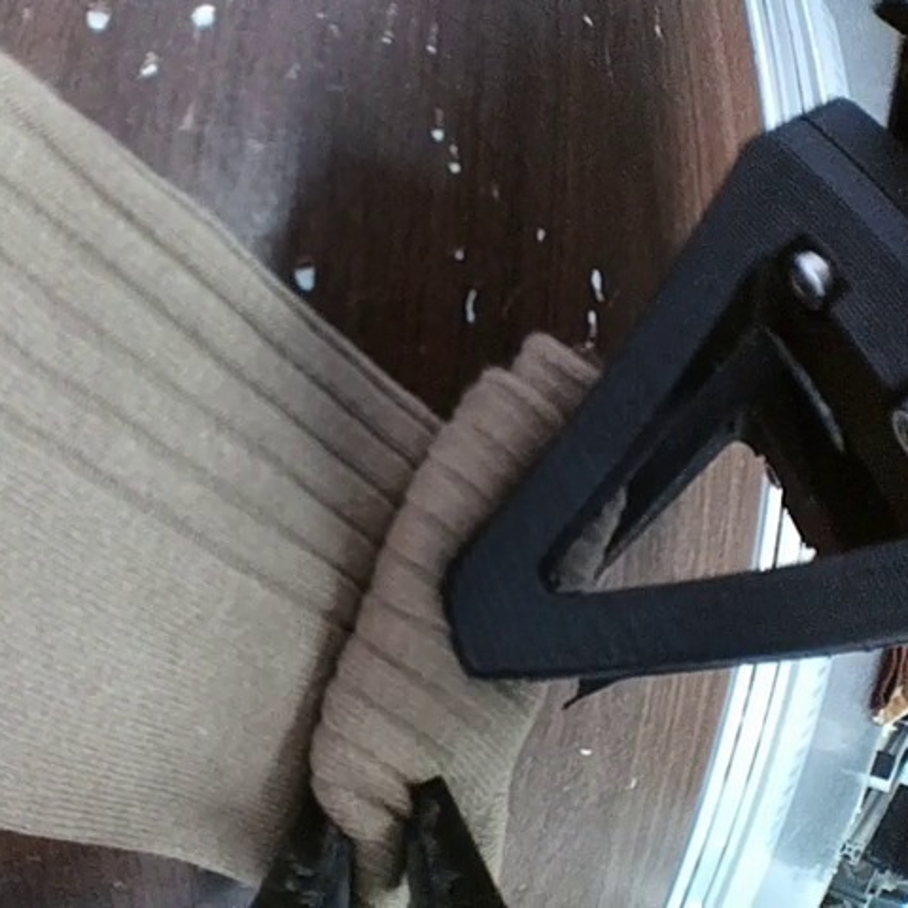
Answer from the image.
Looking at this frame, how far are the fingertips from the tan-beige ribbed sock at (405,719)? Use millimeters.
23 millimeters in a straight line.
